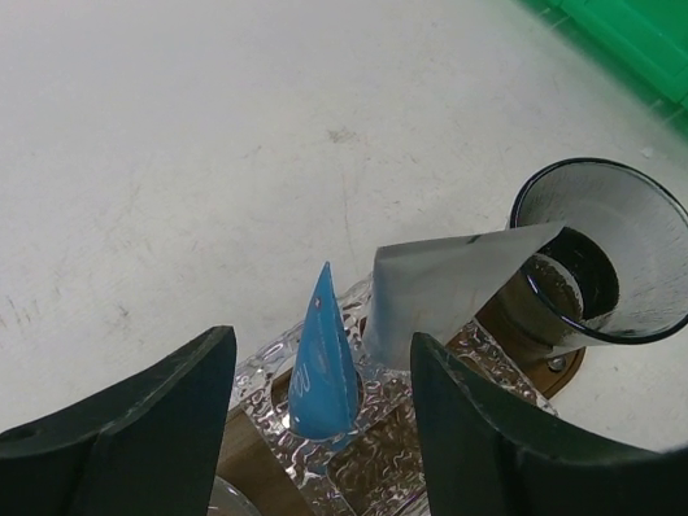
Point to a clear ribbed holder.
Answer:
(374, 485)

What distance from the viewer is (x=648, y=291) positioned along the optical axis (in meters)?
0.228

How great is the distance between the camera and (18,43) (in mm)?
385

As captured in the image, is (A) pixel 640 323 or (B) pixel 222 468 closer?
(A) pixel 640 323

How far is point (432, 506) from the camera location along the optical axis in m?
0.107

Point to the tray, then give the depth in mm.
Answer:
(253, 472), 259 mm

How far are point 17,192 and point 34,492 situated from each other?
1.132 feet

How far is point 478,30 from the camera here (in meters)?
0.436

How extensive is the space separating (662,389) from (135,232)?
1.173 ft

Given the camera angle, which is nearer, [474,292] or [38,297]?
[474,292]

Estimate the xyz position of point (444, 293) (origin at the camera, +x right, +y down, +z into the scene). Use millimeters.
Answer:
(30, 11, 154)

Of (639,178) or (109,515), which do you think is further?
(639,178)

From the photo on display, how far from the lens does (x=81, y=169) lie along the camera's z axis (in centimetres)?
34.8

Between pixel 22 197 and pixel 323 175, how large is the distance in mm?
202

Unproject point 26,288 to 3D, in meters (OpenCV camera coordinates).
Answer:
(-0.197, 0.019, 0.311)

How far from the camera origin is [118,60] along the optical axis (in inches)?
15.26

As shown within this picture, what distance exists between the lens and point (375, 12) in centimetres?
43.3

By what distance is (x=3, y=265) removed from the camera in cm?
31.5

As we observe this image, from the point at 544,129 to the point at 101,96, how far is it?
13.13 inches
